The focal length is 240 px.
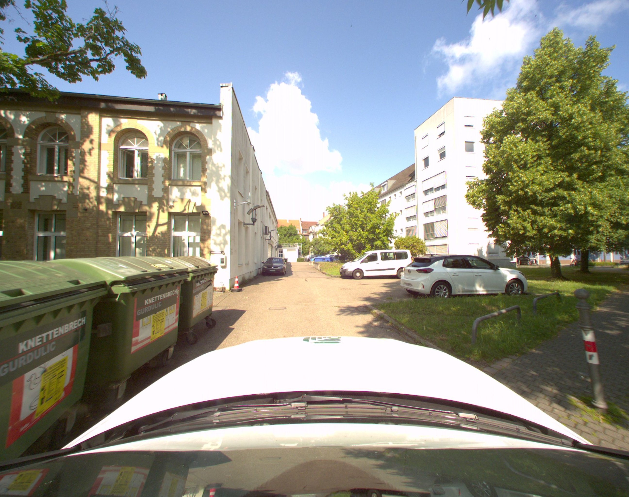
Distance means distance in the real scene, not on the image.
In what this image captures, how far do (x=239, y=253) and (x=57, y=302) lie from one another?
10.2 meters

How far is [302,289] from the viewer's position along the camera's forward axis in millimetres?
10118

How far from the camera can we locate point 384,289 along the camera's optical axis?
939cm

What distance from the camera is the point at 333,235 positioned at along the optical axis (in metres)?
25.9

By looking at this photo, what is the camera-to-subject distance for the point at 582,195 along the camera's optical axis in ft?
34.7

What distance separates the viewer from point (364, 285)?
1125cm

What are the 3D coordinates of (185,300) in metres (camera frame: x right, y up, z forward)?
(-1.95, -0.76, 3.43)

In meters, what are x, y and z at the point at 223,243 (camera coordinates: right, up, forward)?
(-4.27, 0.17, 10.50)

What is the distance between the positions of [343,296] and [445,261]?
3.58 meters

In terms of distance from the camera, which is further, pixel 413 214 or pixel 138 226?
pixel 413 214

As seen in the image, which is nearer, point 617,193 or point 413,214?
point 617,193

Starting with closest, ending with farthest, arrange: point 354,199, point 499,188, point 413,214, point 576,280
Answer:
point 576,280 → point 499,188 → point 354,199 → point 413,214

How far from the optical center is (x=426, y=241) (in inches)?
1307

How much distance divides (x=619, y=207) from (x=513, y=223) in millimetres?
3740

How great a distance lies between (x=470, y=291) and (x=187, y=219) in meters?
11.5

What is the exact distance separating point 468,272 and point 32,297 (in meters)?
9.19

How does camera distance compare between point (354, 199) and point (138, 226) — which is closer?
point (138, 226)

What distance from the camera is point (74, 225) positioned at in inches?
414

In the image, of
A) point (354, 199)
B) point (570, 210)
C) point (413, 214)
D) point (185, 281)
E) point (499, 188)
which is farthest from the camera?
point (413, 214)

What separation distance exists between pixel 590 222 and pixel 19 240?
24190 millimetres

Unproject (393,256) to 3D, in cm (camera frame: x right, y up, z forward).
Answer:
(509, -62, 1607)

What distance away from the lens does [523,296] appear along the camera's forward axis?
236 inches

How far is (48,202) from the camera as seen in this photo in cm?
984
